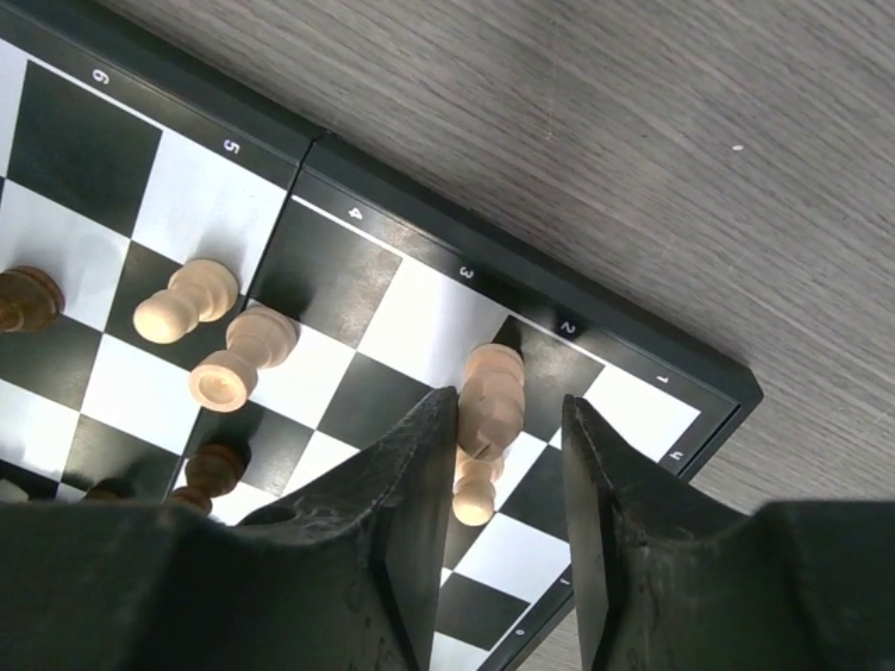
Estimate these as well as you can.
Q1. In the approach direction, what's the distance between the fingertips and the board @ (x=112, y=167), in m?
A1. 0.046 metres

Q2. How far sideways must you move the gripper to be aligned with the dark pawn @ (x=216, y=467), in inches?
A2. left 3.5 inches

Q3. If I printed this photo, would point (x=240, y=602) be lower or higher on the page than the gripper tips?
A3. lower

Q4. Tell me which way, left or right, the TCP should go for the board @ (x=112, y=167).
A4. left

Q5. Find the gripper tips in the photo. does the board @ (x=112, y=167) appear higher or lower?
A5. higher

